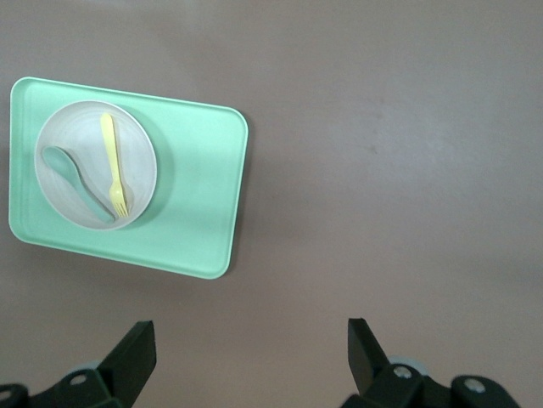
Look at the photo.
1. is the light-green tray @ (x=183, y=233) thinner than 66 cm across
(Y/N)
Y
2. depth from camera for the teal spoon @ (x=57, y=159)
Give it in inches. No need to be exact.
approximately 20 in
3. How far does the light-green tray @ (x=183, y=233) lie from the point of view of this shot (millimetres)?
approximately 521 mm
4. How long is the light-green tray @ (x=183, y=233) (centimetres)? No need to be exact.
approximately 38 cm
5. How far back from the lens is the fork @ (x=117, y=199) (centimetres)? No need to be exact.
approximately 52 cm
